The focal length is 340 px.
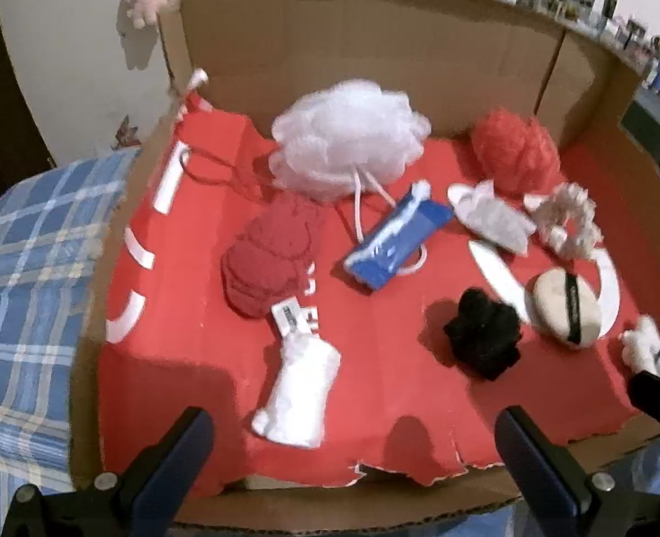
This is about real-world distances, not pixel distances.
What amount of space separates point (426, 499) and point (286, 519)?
5.2 cm

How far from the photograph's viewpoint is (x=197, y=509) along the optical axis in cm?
9.7

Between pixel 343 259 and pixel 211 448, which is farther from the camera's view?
pixel 343 259

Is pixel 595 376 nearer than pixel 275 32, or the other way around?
pixel 595 376

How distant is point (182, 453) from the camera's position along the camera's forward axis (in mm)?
79

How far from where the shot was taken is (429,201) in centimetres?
20.1

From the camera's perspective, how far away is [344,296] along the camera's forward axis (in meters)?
0.182

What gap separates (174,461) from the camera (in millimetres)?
74

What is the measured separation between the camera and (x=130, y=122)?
3.476 feet

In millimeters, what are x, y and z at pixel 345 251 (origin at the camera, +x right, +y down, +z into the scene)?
(9, -10, 201)

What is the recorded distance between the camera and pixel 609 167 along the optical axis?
0.226 metres

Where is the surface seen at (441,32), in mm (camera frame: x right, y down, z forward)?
(76, -175, 196)

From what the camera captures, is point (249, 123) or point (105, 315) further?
point (249, 123)

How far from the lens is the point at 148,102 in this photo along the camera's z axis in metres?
1.009

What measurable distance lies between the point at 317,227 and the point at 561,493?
163 millimetres

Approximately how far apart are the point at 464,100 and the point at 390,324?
201 millimetres

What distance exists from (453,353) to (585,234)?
0.129 m

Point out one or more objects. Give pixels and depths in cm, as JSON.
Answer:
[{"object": "red sheet", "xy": [397, 371], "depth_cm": 15.8}, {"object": "white bath pouf", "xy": [349, 139], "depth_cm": 17.8}, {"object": "blue packet", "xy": [397, 239], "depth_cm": 18.4}, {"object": "rolled white cloth", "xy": [299, 393], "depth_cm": 13.1}, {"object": "red knitted bunny", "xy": [272, 259], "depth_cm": 16.3}, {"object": "open cardboard box", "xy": [364, 58], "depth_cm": 21.7}]
